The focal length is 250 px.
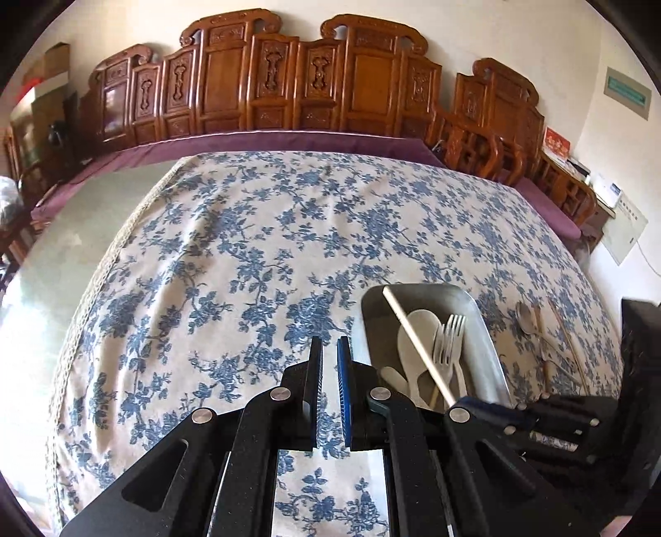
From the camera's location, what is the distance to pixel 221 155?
51.4 cm

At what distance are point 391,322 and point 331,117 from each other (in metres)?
1.11

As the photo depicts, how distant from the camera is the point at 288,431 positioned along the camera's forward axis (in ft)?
0.23

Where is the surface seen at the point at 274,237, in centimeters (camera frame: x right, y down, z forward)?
(-7.5, -5.9, 33.6)

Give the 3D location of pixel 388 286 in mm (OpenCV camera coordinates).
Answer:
(54, 5, 231)

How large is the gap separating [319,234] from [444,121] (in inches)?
41.61

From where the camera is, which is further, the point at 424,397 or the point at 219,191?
the point at 219,191

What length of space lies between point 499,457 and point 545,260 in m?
0.54

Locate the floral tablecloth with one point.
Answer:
[248, 269]

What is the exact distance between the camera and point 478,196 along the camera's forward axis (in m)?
0.52

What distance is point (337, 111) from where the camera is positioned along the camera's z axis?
1.00 meters

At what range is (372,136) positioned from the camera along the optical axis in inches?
40.35

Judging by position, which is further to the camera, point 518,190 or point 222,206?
point 518,190

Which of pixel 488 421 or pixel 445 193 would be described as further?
pixel 445 193

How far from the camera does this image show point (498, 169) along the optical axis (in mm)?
654

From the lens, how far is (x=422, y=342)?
0.22m

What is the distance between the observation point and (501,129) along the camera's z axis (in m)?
1.01

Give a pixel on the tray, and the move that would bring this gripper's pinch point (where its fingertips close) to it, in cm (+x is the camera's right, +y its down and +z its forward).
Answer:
(487, 350), offset (14.7, 3.0, 6.8)

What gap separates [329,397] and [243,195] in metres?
0.35
